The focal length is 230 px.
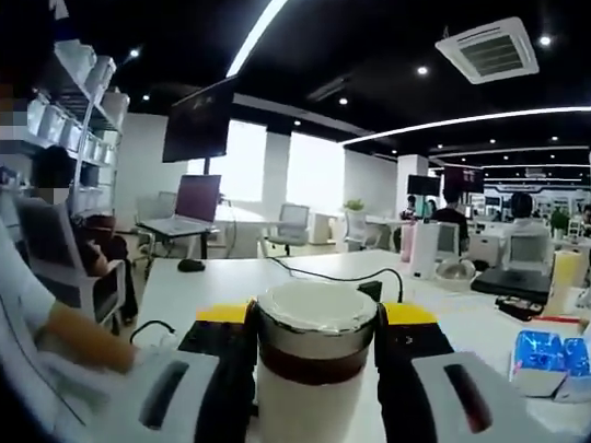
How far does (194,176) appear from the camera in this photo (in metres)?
1.093

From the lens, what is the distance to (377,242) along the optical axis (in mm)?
3553

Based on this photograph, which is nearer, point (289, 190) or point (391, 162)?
point (289, 190)

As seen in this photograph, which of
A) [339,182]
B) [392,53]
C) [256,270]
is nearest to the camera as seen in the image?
[256,270]

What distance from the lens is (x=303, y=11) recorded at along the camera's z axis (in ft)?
5.511

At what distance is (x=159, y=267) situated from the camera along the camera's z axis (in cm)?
68.9

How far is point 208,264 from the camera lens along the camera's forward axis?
2.731 ft

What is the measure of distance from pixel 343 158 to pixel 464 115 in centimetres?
321.0

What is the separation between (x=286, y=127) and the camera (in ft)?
16.400

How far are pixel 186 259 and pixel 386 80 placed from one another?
11.592ft

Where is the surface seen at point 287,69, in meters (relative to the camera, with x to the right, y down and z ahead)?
(-0.164, -2.285, 2.947)

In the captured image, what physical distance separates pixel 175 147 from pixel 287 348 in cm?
125.7

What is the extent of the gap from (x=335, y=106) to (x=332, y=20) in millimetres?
2368

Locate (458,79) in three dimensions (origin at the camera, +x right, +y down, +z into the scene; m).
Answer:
(2.287, -1.978, 2.194)

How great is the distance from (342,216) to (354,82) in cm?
252.0

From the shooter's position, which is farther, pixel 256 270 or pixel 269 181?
pixel 269 181

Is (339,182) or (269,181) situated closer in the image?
(269,181)

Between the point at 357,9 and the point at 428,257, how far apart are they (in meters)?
2.403

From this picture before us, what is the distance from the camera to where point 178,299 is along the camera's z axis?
1.668 feet

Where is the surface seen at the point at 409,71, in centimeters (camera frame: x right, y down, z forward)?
(158.0, -207.8, 243.3)

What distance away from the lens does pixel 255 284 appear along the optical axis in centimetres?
68.7

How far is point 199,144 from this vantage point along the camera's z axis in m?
0.942

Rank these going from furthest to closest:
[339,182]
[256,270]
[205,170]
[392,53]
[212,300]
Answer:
1. [339,182]
2. [392,53]
3. [205,170]
4. [256,270]
5. [212,300]
